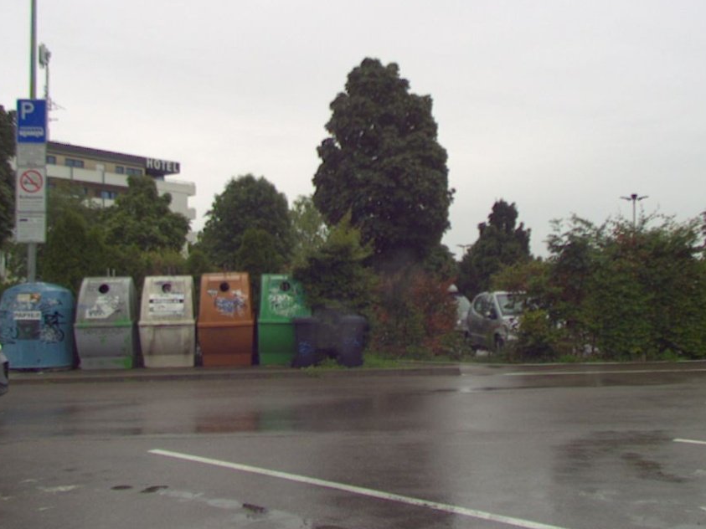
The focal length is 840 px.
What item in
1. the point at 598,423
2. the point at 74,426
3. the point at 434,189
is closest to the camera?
the point at 74,426

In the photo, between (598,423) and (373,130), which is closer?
(598,423)

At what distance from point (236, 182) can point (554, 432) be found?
48.3 m

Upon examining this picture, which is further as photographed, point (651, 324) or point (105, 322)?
point (651, 324)

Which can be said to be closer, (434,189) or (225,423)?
(225,423)

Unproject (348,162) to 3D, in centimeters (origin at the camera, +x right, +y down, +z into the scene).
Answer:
(-11, -232, 1966)

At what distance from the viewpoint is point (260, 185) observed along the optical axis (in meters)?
61.2

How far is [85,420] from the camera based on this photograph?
14.8m

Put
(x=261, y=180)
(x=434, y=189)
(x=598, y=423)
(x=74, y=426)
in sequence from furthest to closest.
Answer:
(x=261, y=180) → (x=434, y=189) → (x=598, y=423) → (x=74, y=426)

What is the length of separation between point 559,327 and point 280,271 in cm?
581

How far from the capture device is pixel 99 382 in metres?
14.1

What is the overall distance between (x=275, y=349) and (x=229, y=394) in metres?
2.96

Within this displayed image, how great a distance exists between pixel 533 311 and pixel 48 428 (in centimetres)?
996

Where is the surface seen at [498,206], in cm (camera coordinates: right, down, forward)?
(988, -384, 5750)

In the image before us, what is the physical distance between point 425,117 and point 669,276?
22.6ft

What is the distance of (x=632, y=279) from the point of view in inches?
672

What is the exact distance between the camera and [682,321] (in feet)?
55.5

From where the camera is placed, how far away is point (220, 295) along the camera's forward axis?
15.3 metres

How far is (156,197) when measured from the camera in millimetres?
32745

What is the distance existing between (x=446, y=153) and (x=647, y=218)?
4804mm

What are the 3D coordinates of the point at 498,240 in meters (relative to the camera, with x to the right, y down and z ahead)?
(9.82, -1.53, 57.00)

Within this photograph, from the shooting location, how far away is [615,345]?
663 inches

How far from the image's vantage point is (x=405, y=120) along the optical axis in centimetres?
2039
